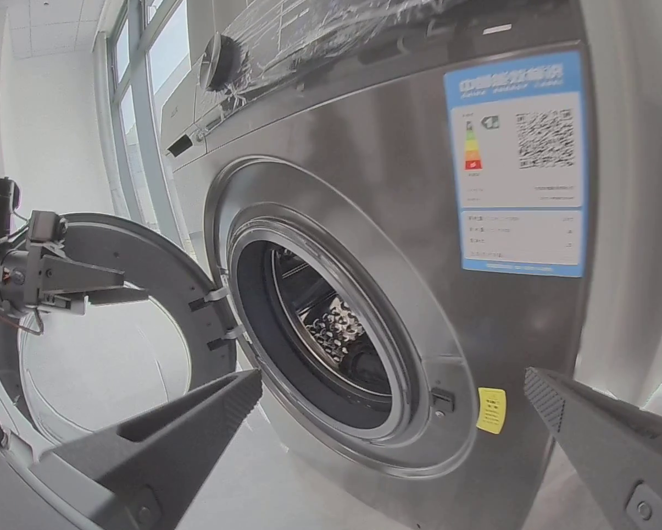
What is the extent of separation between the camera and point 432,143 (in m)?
0.14

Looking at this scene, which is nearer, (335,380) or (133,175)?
(335,380)

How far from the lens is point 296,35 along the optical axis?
161mm

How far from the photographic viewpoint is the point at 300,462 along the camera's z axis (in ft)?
2.18

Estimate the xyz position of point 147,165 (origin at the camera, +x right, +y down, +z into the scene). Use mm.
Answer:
(-1631, -802, 2244)

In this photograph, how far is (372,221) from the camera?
192 millimetres

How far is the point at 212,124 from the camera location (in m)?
0.29

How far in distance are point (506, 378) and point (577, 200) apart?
12.8cm

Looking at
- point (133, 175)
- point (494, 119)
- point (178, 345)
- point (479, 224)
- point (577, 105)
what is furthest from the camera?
point (133, 175)

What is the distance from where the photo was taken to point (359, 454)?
1.352 feet

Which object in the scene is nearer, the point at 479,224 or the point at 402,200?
the point at 479,224

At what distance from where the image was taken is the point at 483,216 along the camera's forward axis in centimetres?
13.3

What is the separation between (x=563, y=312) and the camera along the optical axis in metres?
0.12

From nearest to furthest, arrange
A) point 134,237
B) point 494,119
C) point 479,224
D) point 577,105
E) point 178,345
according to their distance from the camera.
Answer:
point 577,105 < point 494,119 < point 479,224 < point 134,237 < point 178,345

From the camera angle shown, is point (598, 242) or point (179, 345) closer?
point (598, 242)

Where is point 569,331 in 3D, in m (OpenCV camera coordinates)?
(0.128, 0.042, 0.122)

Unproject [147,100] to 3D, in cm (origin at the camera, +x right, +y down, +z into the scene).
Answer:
(-166.1, -133.0, 207.8)

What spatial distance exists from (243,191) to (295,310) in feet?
0.94

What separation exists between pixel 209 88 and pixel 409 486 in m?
0.54

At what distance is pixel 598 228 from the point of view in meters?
0.10

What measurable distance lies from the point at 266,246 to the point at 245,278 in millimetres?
58

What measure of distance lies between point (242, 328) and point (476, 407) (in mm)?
417

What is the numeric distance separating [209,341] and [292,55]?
44.8cm
